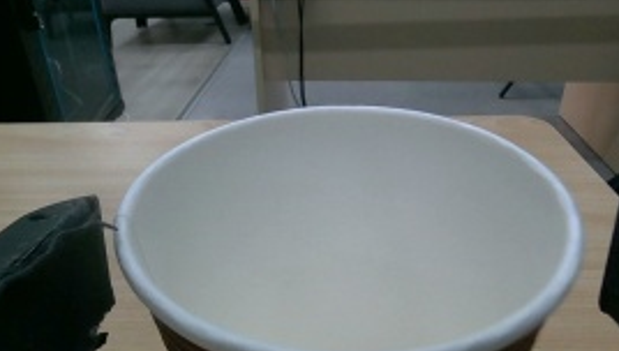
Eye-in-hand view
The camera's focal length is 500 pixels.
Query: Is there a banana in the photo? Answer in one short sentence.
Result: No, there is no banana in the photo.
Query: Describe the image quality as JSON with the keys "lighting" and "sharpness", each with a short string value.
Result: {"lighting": "dim", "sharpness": "slightly soft"}
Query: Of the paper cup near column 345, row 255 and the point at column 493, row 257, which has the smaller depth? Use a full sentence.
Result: Between the point at column 493, row 257 and the paper cup near column 345, row 255, the nearer to the camera turns out to be the point at column 493, row 257.
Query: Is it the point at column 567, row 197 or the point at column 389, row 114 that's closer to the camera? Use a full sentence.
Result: Of the two, the point at column 567, row 197 and the point at column 389, row 114, the one nearest the camera is the point at column 567, row 197.
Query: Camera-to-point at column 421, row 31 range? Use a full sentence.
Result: Along the camera's viewing axis, the point at column 421, row 31 is 142.1cm out.
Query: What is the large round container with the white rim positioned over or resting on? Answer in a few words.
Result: A light wooden table
